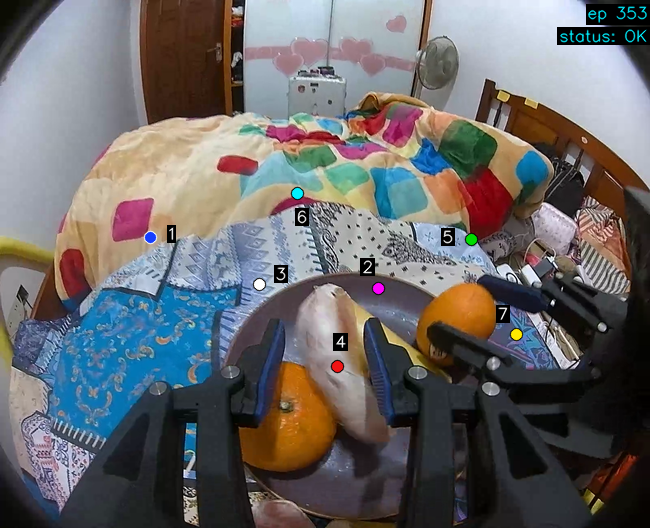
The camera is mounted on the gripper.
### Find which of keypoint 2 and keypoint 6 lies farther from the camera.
keypoint 6

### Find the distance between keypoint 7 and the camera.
roughly 19.4 cm

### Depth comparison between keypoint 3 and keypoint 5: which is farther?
keypoint 5

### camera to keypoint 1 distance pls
roughly 32.8 cm

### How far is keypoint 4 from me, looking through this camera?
roughly 11.4 cm

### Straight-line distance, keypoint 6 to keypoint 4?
roughly 28.4 cm

